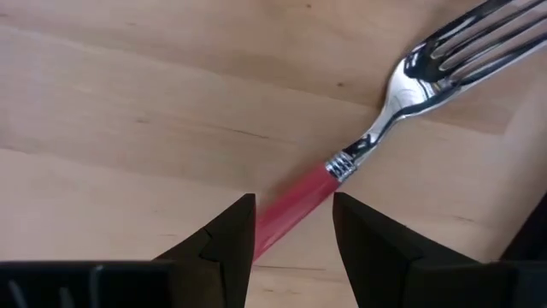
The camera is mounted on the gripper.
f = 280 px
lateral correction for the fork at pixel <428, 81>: Right.
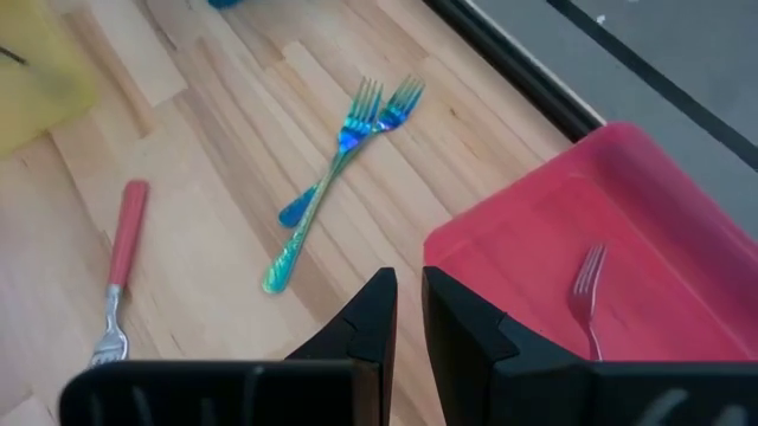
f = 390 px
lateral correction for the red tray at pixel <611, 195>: Right.
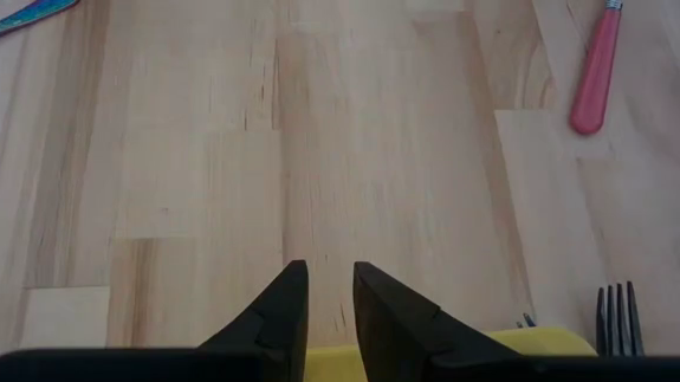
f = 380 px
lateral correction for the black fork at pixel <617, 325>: Right.
